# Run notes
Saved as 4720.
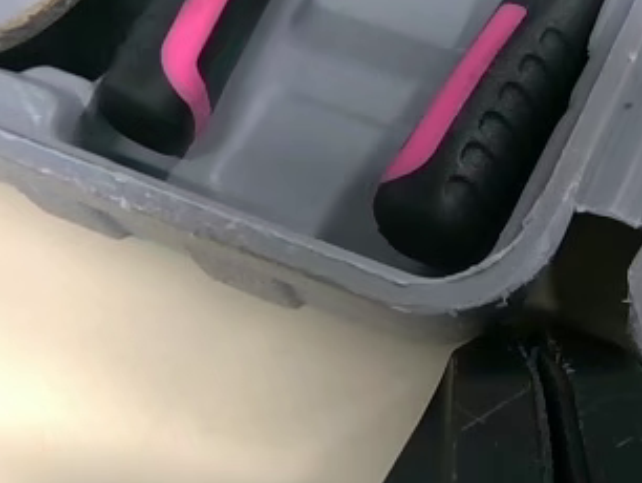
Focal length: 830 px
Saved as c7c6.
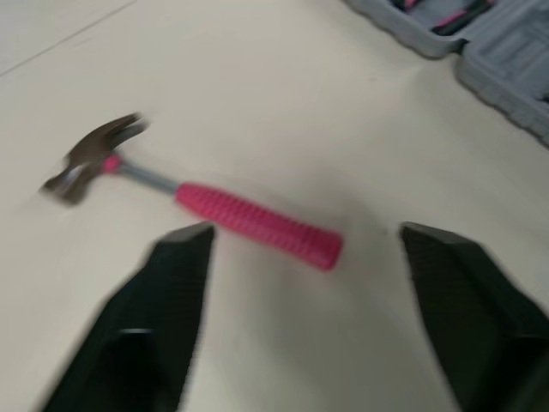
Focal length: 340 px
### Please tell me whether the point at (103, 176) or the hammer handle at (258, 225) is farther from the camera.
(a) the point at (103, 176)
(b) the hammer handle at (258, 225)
(a)

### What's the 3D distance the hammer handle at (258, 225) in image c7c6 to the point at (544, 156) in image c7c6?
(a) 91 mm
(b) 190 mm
(b)

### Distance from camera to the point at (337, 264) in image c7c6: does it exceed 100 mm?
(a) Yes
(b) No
(a)

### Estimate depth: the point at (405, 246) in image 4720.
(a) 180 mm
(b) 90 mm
(b)

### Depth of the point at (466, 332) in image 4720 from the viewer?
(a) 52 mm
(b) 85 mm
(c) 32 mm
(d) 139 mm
(b)

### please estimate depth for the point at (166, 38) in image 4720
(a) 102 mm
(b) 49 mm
(a)

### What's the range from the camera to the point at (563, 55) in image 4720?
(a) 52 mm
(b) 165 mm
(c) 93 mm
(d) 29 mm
(c)

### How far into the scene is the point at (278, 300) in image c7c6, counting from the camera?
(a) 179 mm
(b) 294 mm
(a)

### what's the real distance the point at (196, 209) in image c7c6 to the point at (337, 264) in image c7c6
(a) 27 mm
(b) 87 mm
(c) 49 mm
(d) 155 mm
(b)

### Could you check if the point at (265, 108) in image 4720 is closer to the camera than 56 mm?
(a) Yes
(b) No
(b)

